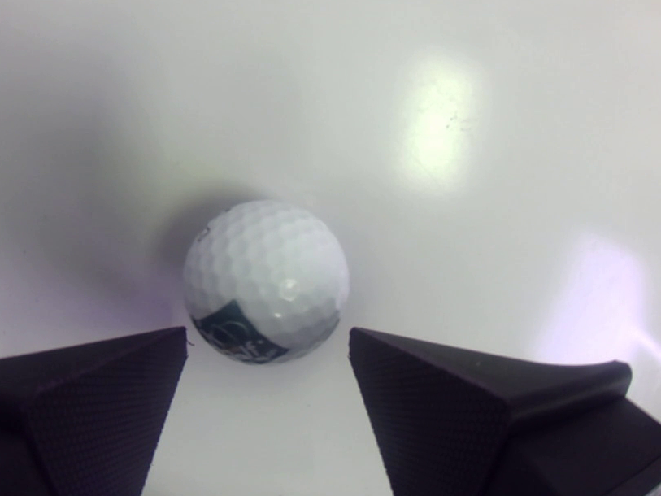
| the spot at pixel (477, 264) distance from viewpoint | 13.2 cm. |
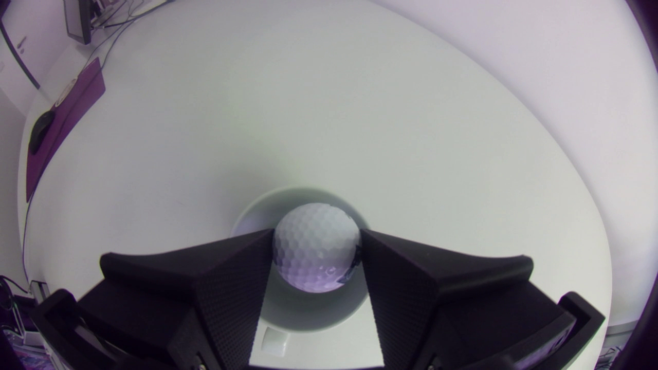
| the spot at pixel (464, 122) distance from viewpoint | 28.7 cm. |
